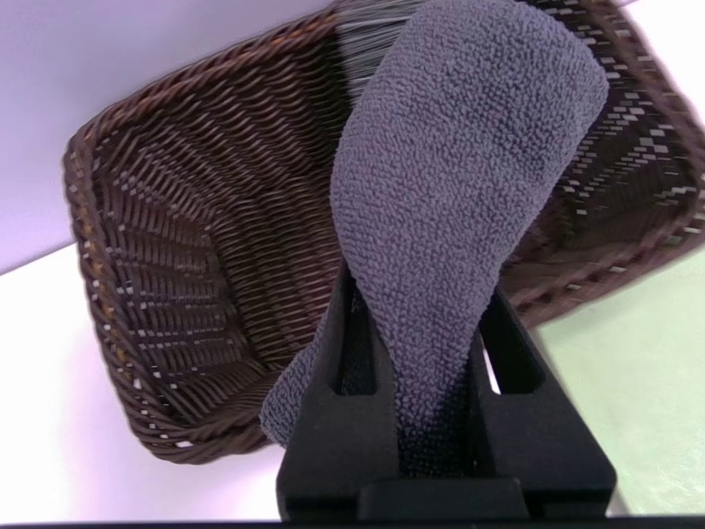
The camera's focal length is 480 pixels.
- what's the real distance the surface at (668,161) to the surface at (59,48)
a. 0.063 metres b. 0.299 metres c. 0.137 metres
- b
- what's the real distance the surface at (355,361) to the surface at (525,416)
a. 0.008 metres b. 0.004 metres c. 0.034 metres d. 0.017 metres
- c
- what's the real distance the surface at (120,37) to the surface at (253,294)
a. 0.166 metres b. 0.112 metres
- a
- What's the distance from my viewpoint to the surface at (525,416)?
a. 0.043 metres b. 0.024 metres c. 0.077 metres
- c
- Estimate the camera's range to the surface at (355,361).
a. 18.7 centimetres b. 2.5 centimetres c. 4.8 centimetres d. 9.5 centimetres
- d
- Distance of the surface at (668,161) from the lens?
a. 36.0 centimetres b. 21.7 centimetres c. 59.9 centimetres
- b
